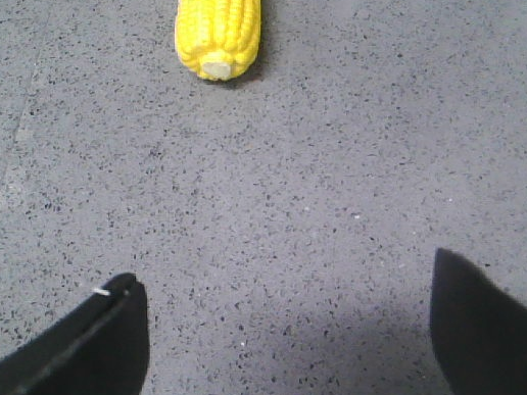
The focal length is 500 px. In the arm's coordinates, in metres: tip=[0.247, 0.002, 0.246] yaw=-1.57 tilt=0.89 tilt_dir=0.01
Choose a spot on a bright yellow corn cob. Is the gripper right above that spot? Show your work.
Bright yellow corn cob: pixel (219, 11)
Going straight down, the gripper lands at: (300, 389)
Offset right in the picture ~ -0.041 m
Offset up in the picture ~ 0.197 m
Picture right, in the arm's axes = (cos(yaw), sin(yaw)) = (cos(-1.57), sin(-1.57)) = (0.001, -1.000)
Picture up, in the arm's axes = (-sin(yaw), cos(yaw)) = (1.000, 0.001)
Move = offset right * picture right + offset up * picture up = -0.041 * (0.001, -1.000) + 0.197 * (1.000, 0.001) = (0.197, 0.041) m
Target = tip + move = (0.247, 0.002) + (0.197, 0.041) = (0.444, 0.043) m
Distance to move = sqrt(0.197**2 + 0.041**2) = 0.201 m
Lined up (within 0.02 m)? 0.201 >= 0.02, so no
